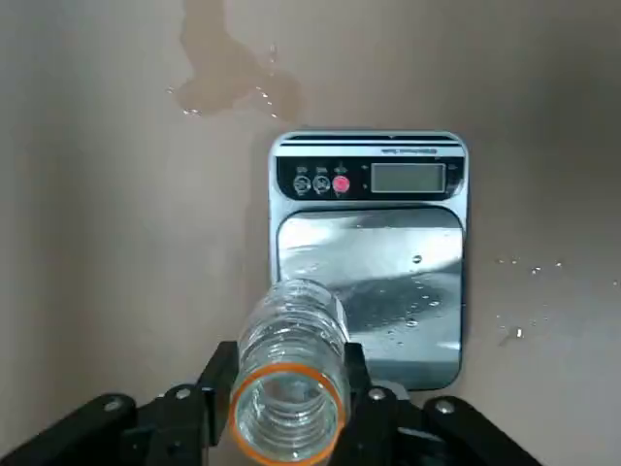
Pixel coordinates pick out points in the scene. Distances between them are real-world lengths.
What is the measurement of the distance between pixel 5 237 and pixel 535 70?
44.5 centimetres

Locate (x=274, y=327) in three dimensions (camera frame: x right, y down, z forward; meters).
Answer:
(-0.016, 0.038, 0.159)

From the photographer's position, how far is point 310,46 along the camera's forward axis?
28.8 cm

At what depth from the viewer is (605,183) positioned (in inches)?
11.91

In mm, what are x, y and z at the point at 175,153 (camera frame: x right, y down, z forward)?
(-109, -67, 297)

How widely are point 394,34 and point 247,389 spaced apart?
0.899ft

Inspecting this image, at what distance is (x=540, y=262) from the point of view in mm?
310

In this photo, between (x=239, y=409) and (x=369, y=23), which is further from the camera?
(x=369, y=23)

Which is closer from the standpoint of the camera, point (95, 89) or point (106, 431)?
point (106, 431)

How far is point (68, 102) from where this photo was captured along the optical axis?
0.29m

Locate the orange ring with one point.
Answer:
(241,439)

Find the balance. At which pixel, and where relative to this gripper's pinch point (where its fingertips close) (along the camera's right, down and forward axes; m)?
[369, 262], offset (0.049, -0.033, 0.117)

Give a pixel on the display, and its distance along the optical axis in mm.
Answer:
(408, 178), 279 mm

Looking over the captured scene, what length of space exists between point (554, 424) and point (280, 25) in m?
0.41

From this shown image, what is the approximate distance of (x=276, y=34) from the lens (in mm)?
287

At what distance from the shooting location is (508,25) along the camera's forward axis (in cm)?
28.7

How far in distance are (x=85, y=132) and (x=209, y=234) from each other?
0.410 feet

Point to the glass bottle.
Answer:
(291, 325)

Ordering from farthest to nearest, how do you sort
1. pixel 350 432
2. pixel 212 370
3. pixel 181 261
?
pixel 181 261
pixel 212 370
pixel 350 432

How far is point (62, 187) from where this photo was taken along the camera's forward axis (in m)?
0.30

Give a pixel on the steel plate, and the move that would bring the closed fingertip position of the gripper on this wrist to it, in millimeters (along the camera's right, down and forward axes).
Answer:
[398,282], offset (71, -19, 118)

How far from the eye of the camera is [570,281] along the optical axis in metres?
0.31

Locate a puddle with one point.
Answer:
(228,73)
